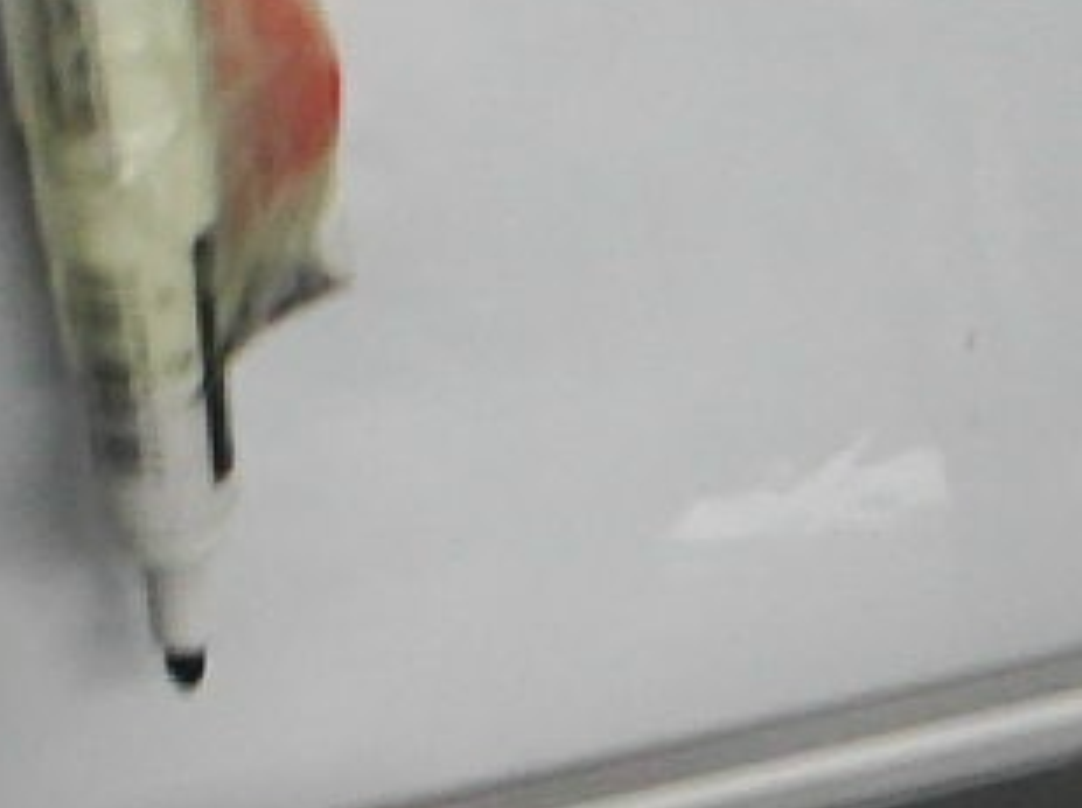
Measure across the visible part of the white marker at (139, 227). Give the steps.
Physical size ≈ 1.4 cm
Edges: (44, 240), (210, 219)
Apparent size = √((210 − 44)² + (240 − 219)²) = 167 px
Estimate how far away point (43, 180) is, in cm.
14.1
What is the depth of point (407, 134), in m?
0.17
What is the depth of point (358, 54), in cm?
16.1
